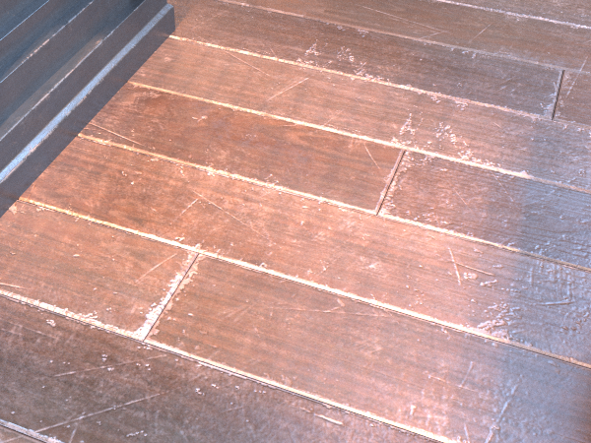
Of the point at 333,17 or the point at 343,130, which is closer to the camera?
the point at 343,130

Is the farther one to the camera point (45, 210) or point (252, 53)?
point (252, 53)

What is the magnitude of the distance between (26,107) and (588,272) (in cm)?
160

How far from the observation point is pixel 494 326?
7.17 ft

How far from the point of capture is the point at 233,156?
264 centimetres

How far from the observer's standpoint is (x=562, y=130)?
9.13ft

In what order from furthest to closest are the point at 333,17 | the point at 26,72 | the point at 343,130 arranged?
the point at 333,17, the point at 343,130, the point at 26,72

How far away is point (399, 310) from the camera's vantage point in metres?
2.22

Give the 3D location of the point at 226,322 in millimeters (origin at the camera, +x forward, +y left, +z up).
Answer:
(2165, 171, -246)

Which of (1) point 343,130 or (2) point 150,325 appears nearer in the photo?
(2) point 150,325

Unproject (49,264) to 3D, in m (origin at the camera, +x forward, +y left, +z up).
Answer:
(2.29, 0.65, -0.11)

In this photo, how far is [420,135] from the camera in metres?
2.74

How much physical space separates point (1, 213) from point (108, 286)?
0.43 metres

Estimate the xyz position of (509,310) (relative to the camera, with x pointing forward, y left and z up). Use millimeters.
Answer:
(2224, -531, -219)

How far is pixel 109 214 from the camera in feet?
7.98

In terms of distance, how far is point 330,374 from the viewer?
2063 mm

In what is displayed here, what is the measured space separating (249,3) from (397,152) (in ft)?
3.40

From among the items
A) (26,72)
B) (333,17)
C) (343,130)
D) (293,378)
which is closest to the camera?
(293,378)

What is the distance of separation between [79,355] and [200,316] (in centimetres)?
31

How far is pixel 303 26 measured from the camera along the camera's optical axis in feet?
10.6

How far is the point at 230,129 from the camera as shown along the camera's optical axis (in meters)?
2.74

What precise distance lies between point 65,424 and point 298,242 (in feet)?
2.55

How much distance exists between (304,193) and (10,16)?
3.23 feet
